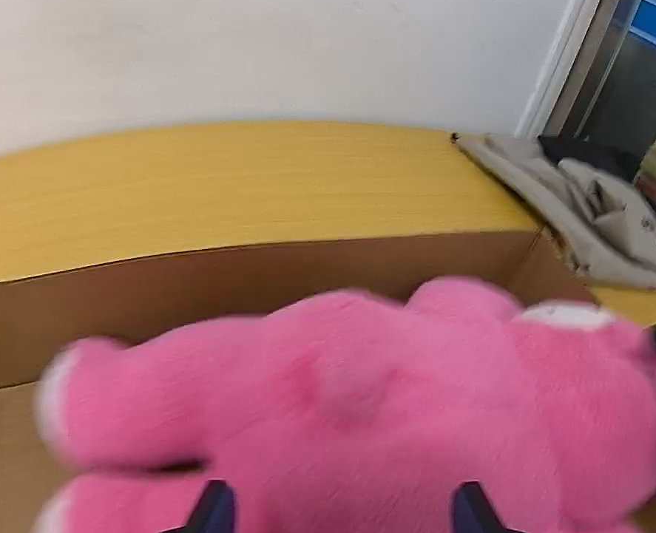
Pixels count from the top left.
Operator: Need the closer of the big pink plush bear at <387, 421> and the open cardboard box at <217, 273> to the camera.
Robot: big pink plush bear
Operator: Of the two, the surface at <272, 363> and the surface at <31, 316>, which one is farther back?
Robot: surface at <31, 316>
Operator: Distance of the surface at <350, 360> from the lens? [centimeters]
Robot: 15.2
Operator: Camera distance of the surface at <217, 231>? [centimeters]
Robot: 40.8
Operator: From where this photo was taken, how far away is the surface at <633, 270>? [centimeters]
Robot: 48.3
